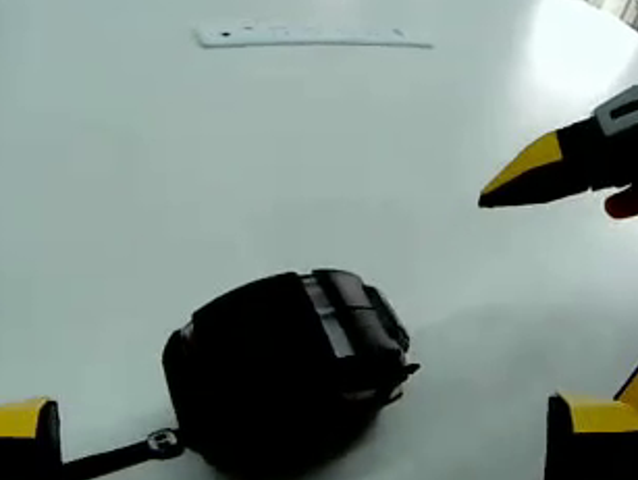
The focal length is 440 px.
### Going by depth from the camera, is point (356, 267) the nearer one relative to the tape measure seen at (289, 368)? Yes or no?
No

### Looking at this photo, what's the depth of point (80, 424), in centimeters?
Approximately 15.9 cm

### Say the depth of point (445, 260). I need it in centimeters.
Approximately 26.5 cm

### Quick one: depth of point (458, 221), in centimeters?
Approximately 29.0 cm

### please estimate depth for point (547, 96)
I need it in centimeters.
Approximately 48.3 cm

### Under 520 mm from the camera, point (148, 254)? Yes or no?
Yes

